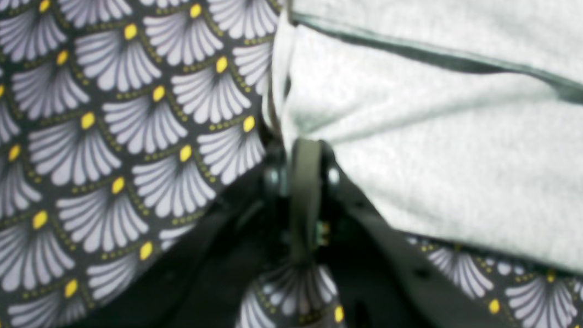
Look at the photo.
Relative to the camera, pixel (515, 189) sits at a depth of 120 mm.
The camera is separated from pixel (542, 309) by 116 mm.
Behind pixel (398, 253), at a greater camera distance, sits pixel (483, 296), by 48 mm.
Pixel (27, 257) sits 106 mm from the camera.
